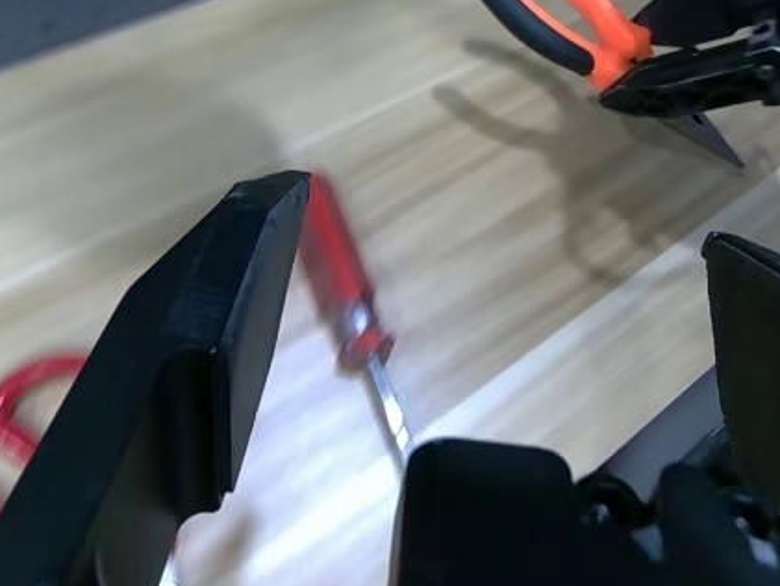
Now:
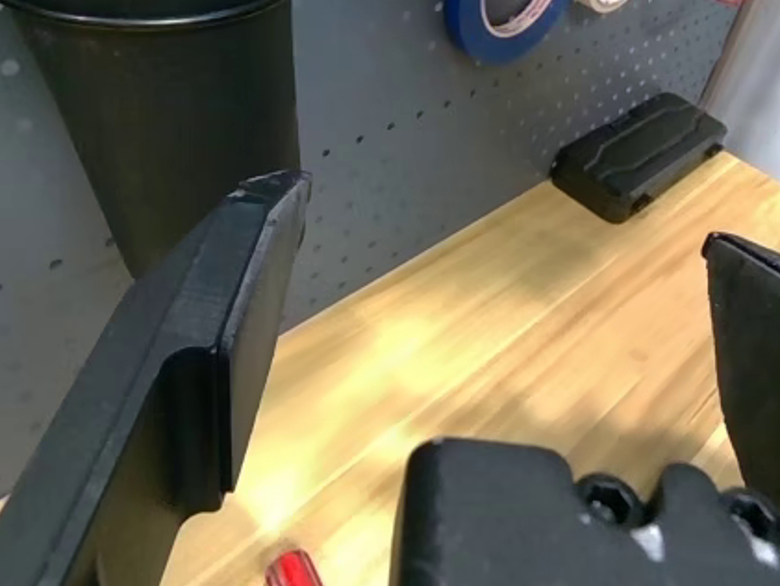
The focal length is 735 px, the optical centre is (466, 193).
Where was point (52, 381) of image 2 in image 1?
out of view
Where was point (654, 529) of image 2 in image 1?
on the gripper
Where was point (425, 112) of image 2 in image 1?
out of view
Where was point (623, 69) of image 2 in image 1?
out of view
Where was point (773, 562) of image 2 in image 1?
on the gripper
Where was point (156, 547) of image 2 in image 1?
on the gripper
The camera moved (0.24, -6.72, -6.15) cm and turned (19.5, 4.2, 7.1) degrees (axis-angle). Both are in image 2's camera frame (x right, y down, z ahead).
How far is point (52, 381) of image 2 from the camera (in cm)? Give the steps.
Same point in image 1: out of view, so can't triangulate
Depth ≈ 33.5 cm
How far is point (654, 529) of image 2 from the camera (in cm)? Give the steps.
Same point in image 1: it moves with the camera, so can't triangulate
Depth ≈ 5.8 cm
